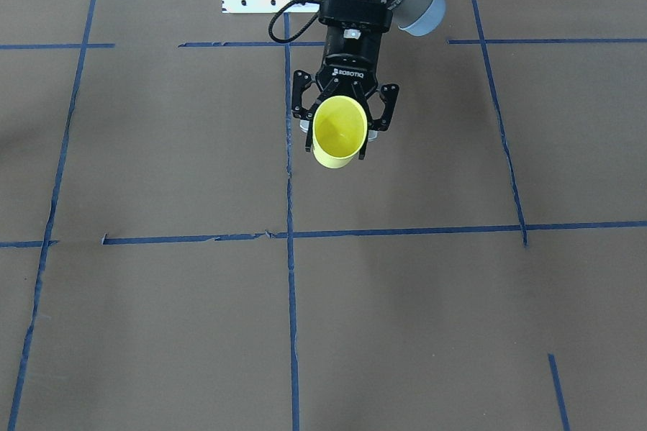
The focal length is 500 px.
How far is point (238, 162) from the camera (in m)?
0.884
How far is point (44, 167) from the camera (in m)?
0.865
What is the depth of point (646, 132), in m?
0.950
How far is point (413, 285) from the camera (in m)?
0.810
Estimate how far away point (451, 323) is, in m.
0.788
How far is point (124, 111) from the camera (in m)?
0.918
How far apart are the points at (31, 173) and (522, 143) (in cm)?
88.0
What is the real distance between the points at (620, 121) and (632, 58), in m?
0.158
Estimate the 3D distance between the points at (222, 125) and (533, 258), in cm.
59.2
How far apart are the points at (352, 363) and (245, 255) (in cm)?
23.9
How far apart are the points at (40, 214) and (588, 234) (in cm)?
93.1
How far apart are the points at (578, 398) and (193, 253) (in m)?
0.636
